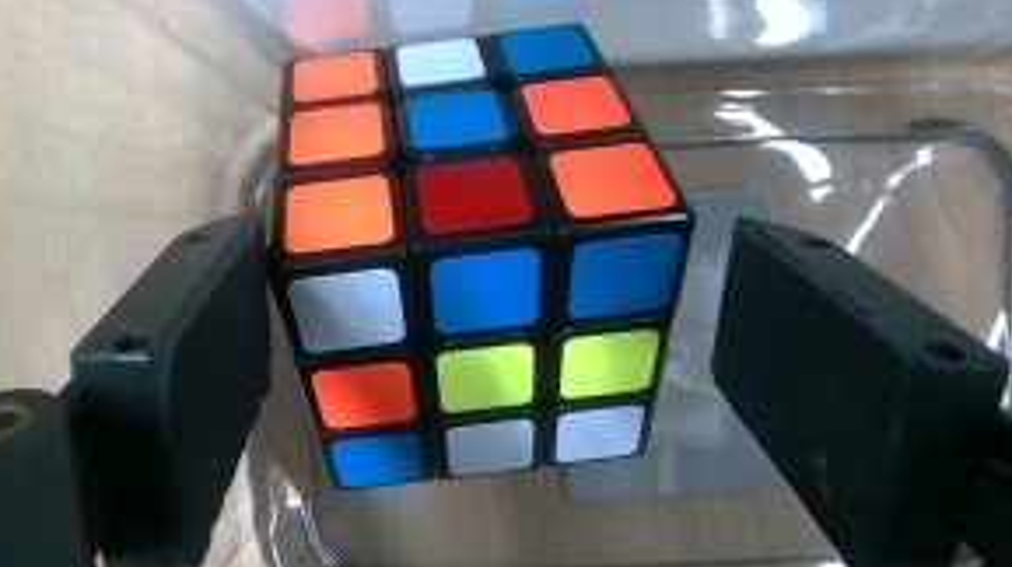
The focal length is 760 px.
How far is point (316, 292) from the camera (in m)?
0.081
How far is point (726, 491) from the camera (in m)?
0.181
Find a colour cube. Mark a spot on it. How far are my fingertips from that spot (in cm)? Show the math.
Where the fingertips would meet: pixel (479, 278), depth ≈ 11.2 cm
Colour cube: pixel (484, 225), depth ≈ 8.0 cm
Forward = object depth − fingertip depth = 8.0 − 11.2 = -3.2 cm
Right of the fingertips ≈ -0.2 cm
Down from the fingertips ≈ -0.7 cm
Straight-line distance = √(forward² + right² + down²) = √((-3.2)² + (-0.2)² + (-0.7)²) = 3.3 cm
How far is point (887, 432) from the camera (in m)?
0.071
